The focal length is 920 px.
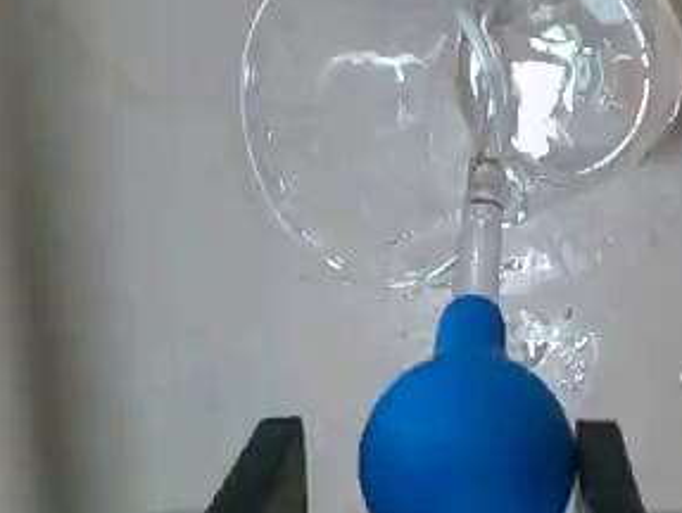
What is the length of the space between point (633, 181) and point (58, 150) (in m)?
0.376

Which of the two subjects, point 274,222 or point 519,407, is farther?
point 274,222

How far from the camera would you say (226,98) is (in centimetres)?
46.2

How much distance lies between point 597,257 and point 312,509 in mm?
234

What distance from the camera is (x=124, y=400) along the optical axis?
60.1 centimetres

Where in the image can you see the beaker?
(443, 122)

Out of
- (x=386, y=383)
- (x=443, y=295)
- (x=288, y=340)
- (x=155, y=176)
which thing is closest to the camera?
(x=443, y=295)

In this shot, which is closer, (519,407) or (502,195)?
(519,407)

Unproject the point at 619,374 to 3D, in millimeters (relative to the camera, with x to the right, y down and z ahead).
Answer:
(107, 46, 350)

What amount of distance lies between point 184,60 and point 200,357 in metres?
0.165

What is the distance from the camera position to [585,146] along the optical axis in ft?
0.880

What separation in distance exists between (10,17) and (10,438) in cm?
30.6

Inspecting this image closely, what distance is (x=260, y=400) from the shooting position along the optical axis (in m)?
0.509

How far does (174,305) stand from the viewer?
1.772 ft

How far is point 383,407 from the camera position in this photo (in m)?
0.147

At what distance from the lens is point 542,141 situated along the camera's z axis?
0.253 metres

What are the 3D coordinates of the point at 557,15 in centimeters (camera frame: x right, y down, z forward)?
(6.0, -6.7, 24.4)

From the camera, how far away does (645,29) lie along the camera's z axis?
276mm
